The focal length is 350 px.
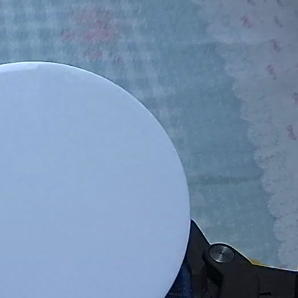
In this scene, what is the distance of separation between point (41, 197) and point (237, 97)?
10.38 inches

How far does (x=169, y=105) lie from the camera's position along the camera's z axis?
0.280 metres

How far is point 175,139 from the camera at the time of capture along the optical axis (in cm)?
27.2

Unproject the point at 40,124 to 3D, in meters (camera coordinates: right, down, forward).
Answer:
(-0.023, -0.005, 0.071)

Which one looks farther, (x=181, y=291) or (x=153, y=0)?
(x=153, y=0)

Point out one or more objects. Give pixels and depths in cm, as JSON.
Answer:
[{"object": "round white jar", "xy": [34, 211], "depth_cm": 6.6}]

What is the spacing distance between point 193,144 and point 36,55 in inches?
5.56

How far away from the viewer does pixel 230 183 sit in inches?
10.90

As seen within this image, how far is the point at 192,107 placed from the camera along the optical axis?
286 mm

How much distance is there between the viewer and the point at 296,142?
12.37 inches

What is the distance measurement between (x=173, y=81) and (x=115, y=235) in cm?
23.1

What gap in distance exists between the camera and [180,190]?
7.9 cm

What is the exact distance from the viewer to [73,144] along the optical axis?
0.238ft

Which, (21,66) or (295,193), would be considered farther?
(295,193)

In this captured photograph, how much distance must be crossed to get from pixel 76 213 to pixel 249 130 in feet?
0.829

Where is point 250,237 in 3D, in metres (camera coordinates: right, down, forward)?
(0.085, 0.071, 0.269)

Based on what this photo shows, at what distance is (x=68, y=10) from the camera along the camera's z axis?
28.0 cm

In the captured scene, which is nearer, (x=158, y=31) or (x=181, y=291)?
(x=181, y=291)
